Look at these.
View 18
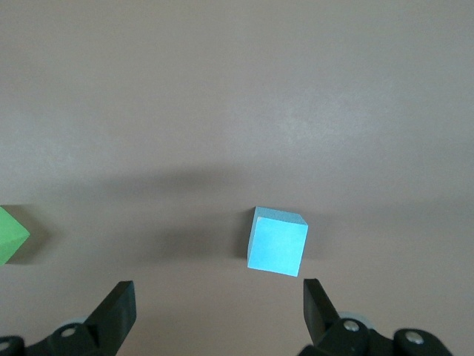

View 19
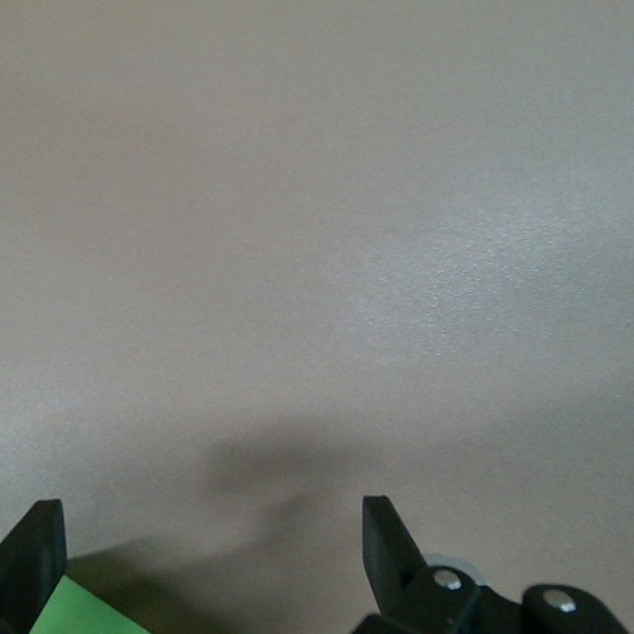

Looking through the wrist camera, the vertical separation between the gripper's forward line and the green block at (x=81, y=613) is 63mm down.
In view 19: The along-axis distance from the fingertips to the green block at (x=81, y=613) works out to 33mm.
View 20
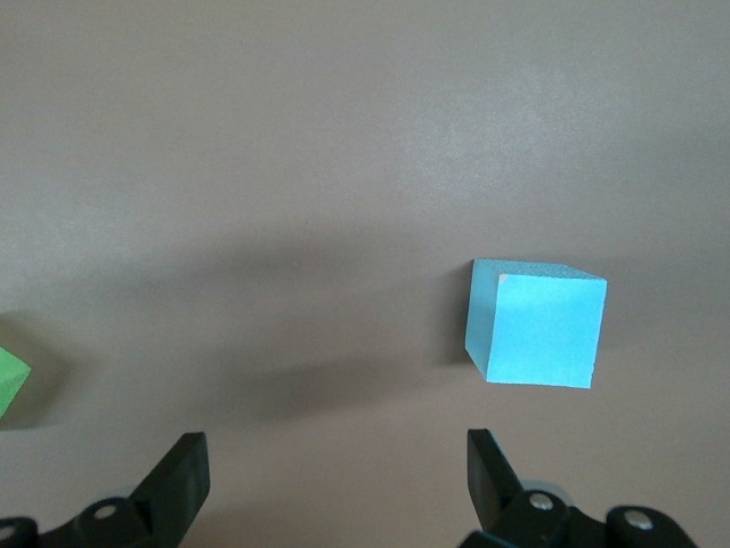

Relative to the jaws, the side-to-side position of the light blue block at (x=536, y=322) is 102mm to the right.
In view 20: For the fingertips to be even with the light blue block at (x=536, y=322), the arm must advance 75mm.
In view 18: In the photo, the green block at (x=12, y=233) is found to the left of the gripper.
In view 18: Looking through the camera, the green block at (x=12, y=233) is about 374mm away.
